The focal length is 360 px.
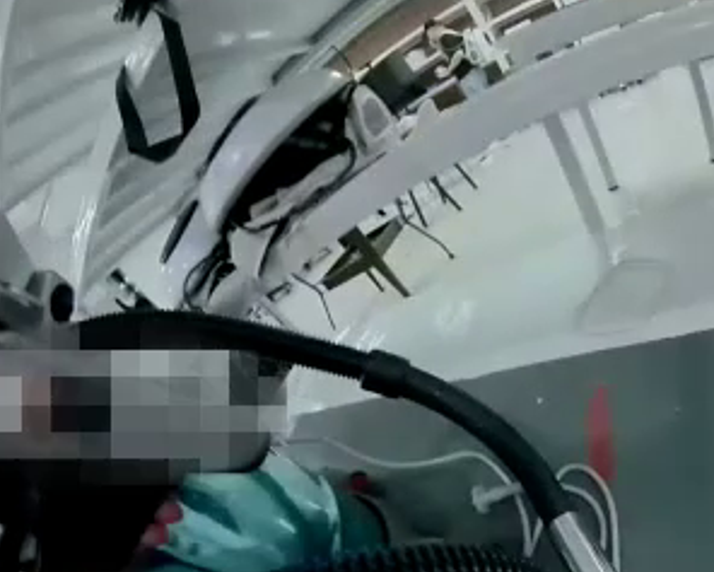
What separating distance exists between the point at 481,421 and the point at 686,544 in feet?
0.768

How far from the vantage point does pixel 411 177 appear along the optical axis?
0.466m

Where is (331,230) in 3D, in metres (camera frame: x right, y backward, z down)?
(-0.037, -0.575, -0.080)

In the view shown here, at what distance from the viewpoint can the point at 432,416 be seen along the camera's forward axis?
573 mm

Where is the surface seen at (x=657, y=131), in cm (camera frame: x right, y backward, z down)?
(170.7, -178.9, -112.2)

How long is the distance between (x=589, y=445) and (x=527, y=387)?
15.2 centimetres

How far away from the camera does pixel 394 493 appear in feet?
1.621

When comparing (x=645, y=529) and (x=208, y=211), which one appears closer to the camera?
(x=645, y=529)

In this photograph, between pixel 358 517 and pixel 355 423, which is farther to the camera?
pixel 355 423

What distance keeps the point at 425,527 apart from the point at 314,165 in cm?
61.8

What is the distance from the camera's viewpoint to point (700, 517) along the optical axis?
0.175 meters

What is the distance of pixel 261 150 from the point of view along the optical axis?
639mm

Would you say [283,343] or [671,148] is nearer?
[283,343]

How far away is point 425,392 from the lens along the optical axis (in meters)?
0.363

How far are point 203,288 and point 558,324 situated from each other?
79.2 cm

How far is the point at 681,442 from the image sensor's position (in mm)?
242

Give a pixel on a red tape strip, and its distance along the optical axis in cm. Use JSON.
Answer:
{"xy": [599, 430], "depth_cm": 33.0}

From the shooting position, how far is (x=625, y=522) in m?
0.227
